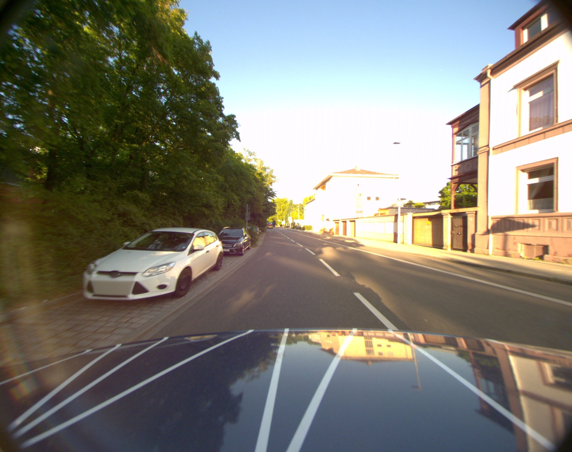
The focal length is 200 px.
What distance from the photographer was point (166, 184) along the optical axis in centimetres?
816

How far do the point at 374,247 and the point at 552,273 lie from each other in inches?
370

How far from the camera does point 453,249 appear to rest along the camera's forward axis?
40.8 ft

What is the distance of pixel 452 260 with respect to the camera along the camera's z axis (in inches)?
372

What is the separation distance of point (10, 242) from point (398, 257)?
1352 cm

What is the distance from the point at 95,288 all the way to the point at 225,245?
20.6 feet

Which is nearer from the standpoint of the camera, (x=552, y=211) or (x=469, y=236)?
(x=552, y=211)

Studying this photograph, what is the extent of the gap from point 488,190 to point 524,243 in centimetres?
302

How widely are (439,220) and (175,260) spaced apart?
52.7 feet

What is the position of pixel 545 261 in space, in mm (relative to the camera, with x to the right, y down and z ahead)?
(10489, 1346, 8148)

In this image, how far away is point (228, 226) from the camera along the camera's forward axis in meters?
13.7

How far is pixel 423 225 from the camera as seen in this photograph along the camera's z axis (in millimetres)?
15250

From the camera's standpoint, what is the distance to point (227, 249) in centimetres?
984

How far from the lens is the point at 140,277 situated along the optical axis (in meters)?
3.73

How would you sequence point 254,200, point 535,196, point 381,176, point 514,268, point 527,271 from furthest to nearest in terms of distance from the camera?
point 381,176 > point 254,200 > point 535,196 > point 514,268 > point 527,271

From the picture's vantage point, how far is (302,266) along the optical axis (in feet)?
27.1

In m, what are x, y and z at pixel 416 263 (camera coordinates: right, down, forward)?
(5.75, 1.57, 8.94)

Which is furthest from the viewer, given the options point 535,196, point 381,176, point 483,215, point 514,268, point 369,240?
point 381,176

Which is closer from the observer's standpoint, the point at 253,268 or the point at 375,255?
the point at 253,268

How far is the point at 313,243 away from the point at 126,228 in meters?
13.4

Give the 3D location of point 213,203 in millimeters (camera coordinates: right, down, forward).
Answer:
(-3424, -1157, 9328)

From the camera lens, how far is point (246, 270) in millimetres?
7851

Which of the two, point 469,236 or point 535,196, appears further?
point 469,236
